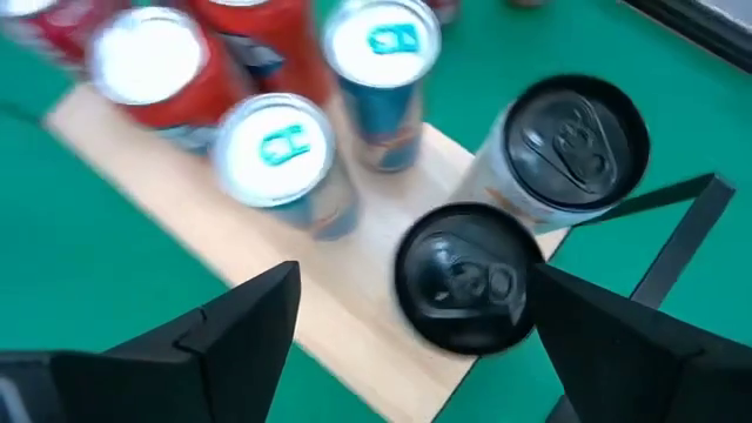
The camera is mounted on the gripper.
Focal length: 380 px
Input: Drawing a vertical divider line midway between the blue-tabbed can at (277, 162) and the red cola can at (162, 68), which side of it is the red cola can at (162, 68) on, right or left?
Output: left
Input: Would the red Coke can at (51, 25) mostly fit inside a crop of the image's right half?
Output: no
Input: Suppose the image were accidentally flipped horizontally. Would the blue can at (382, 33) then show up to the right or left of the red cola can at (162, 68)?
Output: left
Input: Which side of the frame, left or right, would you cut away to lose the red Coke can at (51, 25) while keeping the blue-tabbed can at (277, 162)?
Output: left
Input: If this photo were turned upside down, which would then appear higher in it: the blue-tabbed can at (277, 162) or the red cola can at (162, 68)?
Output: the blue-tabbed can
